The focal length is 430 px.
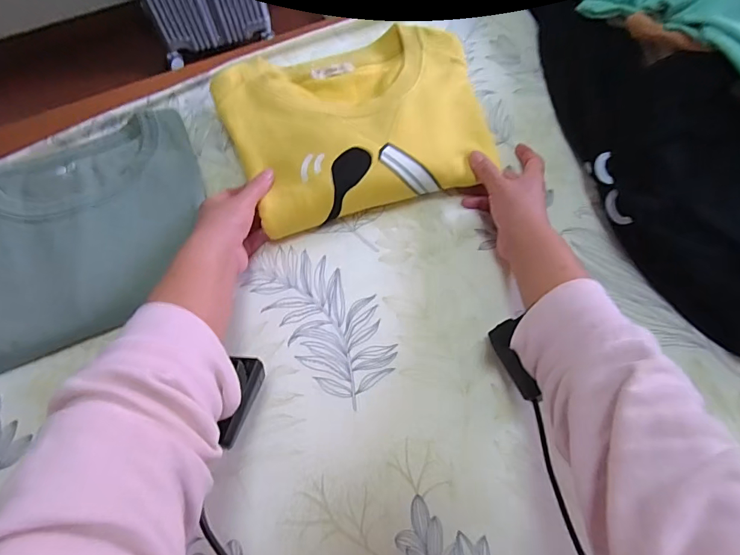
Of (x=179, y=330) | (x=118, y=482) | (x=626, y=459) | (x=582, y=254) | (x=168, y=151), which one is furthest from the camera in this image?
(x=168, y=151)

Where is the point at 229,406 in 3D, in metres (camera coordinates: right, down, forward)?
(-0.099, 0.091, 0.300)

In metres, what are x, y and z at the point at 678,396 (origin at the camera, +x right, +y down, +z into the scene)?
(0.177, 0.069, 0.245)

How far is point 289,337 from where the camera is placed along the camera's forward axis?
1.351 feet

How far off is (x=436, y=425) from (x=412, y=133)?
300mm

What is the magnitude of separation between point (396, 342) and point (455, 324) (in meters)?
0.061

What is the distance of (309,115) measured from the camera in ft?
1.555

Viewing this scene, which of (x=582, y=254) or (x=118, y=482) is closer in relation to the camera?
(x=118, y=482)

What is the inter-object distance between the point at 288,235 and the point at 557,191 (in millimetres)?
313

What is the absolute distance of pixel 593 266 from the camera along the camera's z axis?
0.444 metres

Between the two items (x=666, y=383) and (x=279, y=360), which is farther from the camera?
(x=279, y=360)

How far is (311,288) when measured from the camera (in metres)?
0.436

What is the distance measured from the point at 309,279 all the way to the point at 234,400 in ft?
0.540

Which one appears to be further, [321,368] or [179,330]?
[321,368]

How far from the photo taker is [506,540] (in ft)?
1.101

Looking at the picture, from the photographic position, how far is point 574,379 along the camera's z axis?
0.910 feet

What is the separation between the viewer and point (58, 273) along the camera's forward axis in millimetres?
428

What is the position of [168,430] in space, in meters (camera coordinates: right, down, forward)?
(-0.110, 0.084, 0.235)

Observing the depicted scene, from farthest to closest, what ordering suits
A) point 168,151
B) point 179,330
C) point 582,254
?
1. point 168,151
2. point 582,254
3. point 179,330

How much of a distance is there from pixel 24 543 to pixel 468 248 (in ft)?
1.320

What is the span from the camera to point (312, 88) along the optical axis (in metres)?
0.507

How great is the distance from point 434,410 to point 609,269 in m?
0.238

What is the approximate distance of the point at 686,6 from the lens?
0.452 meters
